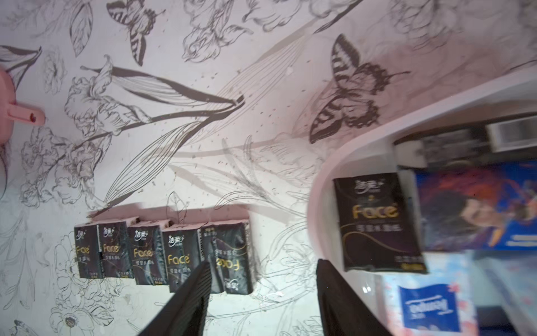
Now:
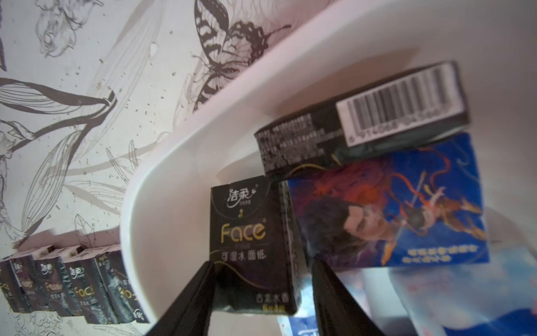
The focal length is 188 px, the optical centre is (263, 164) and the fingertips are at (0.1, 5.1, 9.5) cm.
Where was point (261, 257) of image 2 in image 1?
[396, 230]
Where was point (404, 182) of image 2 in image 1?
[513, 186]
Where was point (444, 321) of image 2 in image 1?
out of view
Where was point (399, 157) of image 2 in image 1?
[508, 169]
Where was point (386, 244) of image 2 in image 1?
[495, 229]
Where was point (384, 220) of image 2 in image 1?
[495, 212]
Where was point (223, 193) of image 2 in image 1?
[349, 183]
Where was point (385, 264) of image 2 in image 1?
[493, 245]
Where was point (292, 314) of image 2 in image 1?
[428, 273]
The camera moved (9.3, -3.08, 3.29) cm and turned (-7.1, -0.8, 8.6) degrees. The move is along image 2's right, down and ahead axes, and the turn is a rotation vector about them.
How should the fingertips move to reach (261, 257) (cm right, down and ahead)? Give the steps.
Match in image 1: (396, 230)
Lens distortion: small
Without the rotation = (396, 230) rotated by (7.1, 0.8, -8.6) degrees = (403, 185)
Parallax in x = 403 - 261 = 142 px
Pixels from centre = 403 - 263 = 140 px
Depth = (focal length * move right - pixels from centre * move ahead) / parallax = (188 * 9.3 - 140 * 3.29) / 142 = (1748.4 - 460.6) / 142 = 1287.8 / 142 = 9.1 cm
Right of the camera: about -0.1 cm
Down from the camera: about 4.2 cm
From the fingertips = (right, down, depth) - fingertips = (-0.1, 4.2, 9.1) - (0.1, 5.1, 9.5) = (-0.2, -0.9, -0.4) cm
Between the fingers? yes
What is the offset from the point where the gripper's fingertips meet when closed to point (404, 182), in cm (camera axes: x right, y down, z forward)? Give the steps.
Match in image 1: (513, 186)
Lens distortion: small
Without the rotation = (513, 186) rotated by (7.1, 0.8, -8.6) degrees = (521, 124)
Parallax in x = 521 - 404 = 117 px
Pixels from centre = 521 - 263 = 258 px
Depth = (focal length * move right - pixels from centre * move ahead) / parallax = (188 * 9.3 - 258 * 3.29) / 117 = (1748.4 - 848.82) / 117 = 899.58 / 117 = 7.7 cm
Right of the camera = (x - centre x) * depth / focal length = (404 - 263) * 7.7 / 188 = 5.8 cm
Down from the camera = (y - centre y) * depth / focal length = (182 - 164) * 7.7 / 188 = 0.7 cm
From the fingertips = (right, down, depth) - fingertips = (5.8, 0.7, 7.7) - (0.1, 5.1, 9.5) = (5.7, -4.4, -1.8) cm
Between the fingers? no
